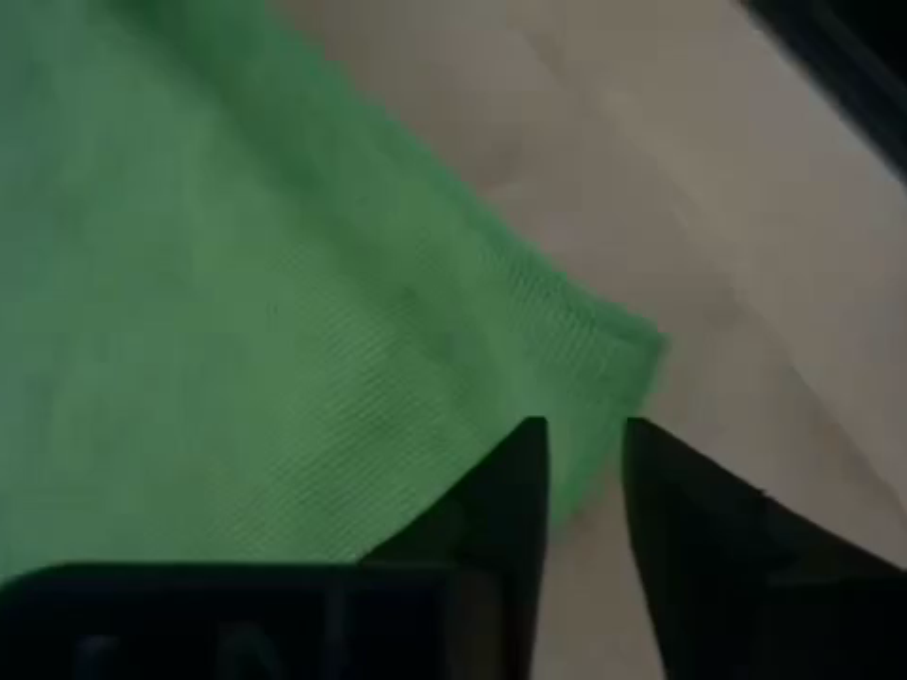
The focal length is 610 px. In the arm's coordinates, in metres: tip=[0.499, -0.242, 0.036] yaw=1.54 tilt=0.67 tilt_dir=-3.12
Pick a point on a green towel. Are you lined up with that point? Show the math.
Green towel: pixel (254, 329)
Going straight down, the gripper lands at: (593, 471)
Error right in the picture ≈ -0.079 m
Error up in the picture ≈ 0.033 m
Picture right, in the arm's axes = (cos(yaw), sin(yaw)) = (cos(1.54), sin(1.54)) = (0.031, 1.000)
Picture up, in the arm's axes = (-sin(yaw), cos(yaw)) = (-1.000, 0.031)
Move = error right × picture right + error up × picture up = -0.079 × (0.031, 1.000) + 0.033 × (-1.000, 0.031) = (-0.035, -0.078) m
New position = tip + move = (0.499, -0.242) + (-0.035, -0.078) = (0.464, -0.320) m
Length of the move = √((-0.035)² + (-0.078)²) = 0.085 m
Lined up (within 0.02 m)? 0.085 ≥ 0.02, so no
